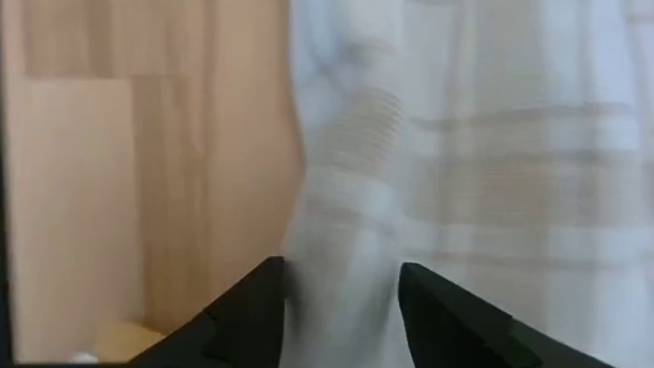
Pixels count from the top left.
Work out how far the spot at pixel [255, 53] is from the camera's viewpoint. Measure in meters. around 0.131 meters
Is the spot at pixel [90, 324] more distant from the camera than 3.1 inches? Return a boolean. true
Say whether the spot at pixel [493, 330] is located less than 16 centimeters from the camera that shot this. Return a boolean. true
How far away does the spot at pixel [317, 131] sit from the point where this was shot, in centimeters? around 12.8 centimeters
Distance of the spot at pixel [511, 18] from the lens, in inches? around 5.4 inches
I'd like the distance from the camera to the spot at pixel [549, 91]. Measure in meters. around 0.135 meters
